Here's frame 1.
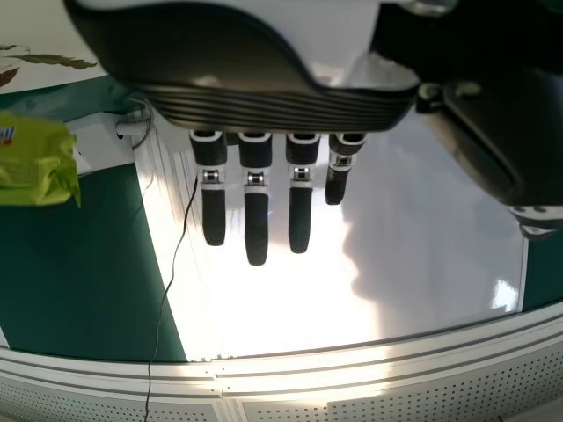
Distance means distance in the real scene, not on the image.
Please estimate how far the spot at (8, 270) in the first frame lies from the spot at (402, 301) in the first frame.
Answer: 0.846 m
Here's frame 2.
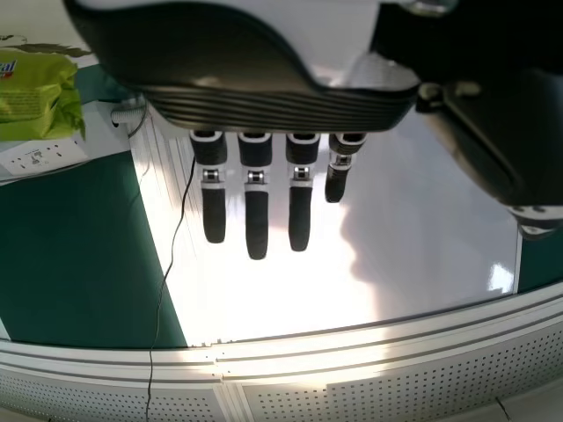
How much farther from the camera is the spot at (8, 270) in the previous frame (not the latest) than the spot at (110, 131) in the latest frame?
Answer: 0.114 m
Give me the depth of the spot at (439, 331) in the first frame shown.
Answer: 0.600 m
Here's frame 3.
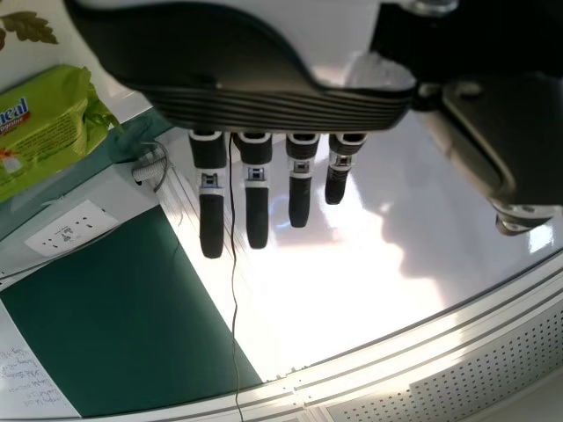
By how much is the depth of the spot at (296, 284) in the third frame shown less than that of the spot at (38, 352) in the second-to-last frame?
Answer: 0.092 m
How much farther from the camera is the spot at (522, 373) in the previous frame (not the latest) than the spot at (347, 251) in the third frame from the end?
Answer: 0.089 m
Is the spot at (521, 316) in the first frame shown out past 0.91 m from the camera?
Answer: no
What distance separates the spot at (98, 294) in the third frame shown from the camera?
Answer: 0.598 m
